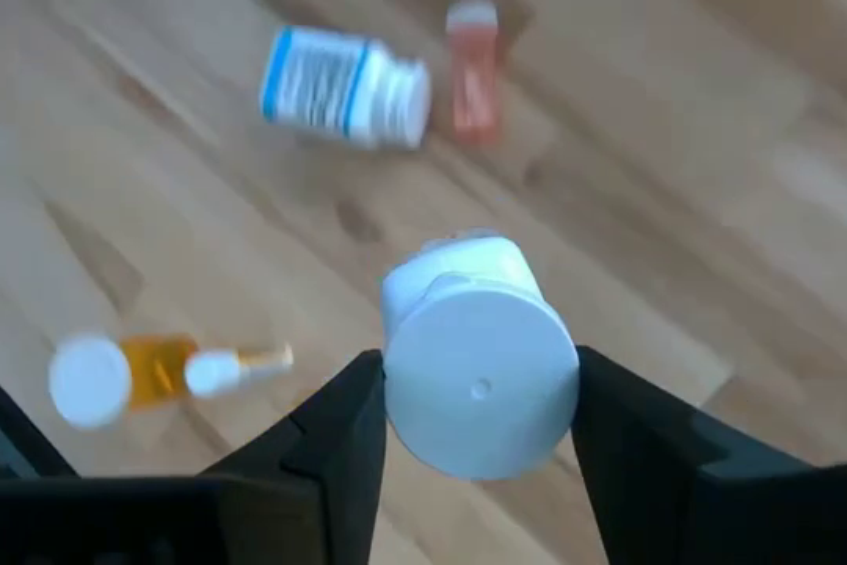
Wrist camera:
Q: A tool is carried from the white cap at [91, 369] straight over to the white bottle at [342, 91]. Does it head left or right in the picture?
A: right
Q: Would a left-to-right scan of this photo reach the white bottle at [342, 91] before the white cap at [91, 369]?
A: no
